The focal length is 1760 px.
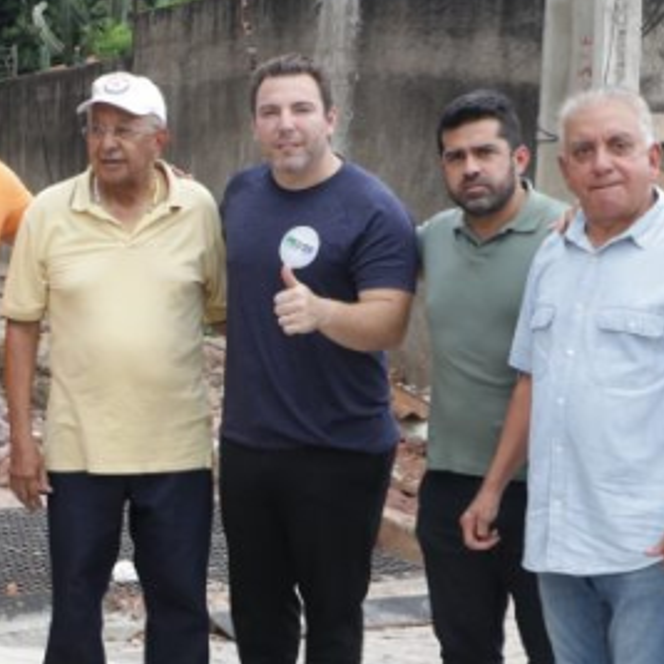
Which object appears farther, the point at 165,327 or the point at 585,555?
the point at 165,327

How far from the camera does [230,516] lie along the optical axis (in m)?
5.00

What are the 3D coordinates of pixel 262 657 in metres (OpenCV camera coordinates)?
(-0.21, 0.97, 5.20)

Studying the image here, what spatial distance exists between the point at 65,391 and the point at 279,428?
0.63m

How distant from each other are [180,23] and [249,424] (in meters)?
9.38

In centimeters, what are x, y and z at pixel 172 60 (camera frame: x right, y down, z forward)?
(-126, -214, 1396)

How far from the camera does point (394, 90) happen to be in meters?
11.3

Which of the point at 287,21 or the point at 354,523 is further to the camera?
the point at 287,21

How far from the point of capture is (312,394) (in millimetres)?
4802

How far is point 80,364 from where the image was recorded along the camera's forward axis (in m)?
4.90

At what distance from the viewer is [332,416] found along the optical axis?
15.8 ft

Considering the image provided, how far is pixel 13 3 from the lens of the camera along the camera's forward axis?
34.5 metres

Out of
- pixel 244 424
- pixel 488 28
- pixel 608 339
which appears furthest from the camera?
pixel 488 28

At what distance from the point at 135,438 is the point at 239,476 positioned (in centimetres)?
31

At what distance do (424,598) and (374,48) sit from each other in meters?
4.84

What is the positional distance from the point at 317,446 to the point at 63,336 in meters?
0.80

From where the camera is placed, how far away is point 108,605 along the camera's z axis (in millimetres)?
7256

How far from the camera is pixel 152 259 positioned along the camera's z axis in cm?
493

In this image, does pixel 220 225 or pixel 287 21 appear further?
pixel 287 21

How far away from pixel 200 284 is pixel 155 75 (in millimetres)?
9549

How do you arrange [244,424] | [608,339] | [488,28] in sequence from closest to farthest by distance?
1. [608,339]
2. [244,424]
3. [488,28]

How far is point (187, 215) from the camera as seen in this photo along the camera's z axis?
4991 mm

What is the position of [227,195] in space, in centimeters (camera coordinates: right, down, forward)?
(-30, -39, 501)
